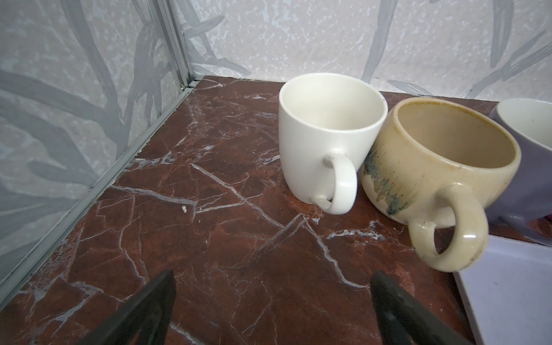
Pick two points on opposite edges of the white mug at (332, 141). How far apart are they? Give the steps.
Actual size ~ 7.2 cm
Edge pixels: (278, 121), (366, 154)
Apparent size = sqrt((366 - 278)**2 + (154 - 121)**2) = 94 px
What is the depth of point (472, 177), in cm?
12.4
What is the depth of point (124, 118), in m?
0.323
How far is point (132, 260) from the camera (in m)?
0.171
